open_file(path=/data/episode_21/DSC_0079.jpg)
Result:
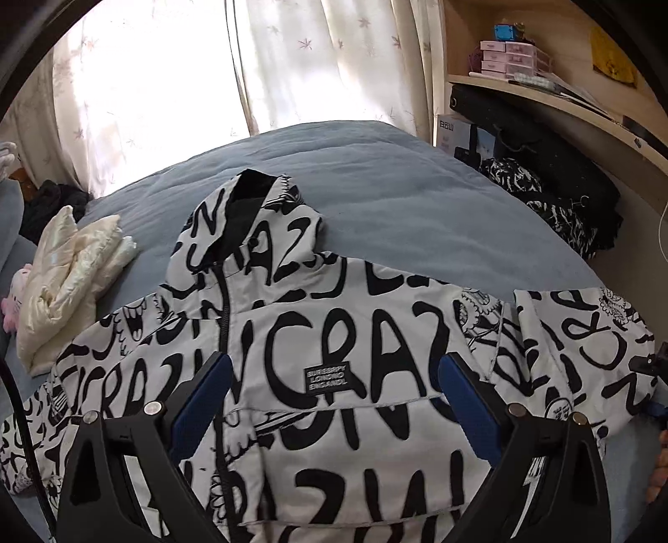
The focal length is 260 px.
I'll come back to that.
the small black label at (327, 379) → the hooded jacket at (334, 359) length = 0.024 metres
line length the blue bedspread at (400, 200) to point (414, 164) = 0.187 metres
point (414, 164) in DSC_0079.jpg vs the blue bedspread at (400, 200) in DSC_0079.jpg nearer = the blue bedspread at (400, 200) in DSC_0079.jpg
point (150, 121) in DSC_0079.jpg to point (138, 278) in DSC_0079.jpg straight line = 0.942 metres
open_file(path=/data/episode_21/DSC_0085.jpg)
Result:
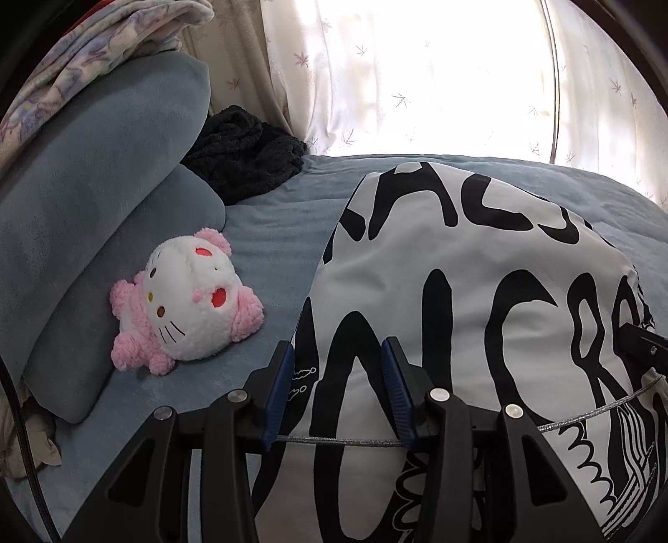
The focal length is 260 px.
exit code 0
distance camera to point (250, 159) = 0.745 metres
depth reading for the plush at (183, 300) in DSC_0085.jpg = 0.258 metres
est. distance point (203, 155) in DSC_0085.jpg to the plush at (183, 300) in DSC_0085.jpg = 0.650 metres
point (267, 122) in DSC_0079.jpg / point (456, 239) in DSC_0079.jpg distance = 1.015 metres
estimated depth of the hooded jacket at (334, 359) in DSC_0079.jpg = 0.245 metres
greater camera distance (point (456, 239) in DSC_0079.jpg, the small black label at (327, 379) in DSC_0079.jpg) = point (456, 239) in DSC_0079.jpg
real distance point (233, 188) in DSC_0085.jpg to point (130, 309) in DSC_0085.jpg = 0.533 metres
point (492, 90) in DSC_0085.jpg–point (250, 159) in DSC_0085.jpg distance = 0.804 metres
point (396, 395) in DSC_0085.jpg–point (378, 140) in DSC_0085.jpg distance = 0.860 metres
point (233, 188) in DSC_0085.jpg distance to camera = 0.703 metres
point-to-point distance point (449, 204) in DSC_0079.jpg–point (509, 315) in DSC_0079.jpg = 0.251 metres
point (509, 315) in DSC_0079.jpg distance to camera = 0.245 metres
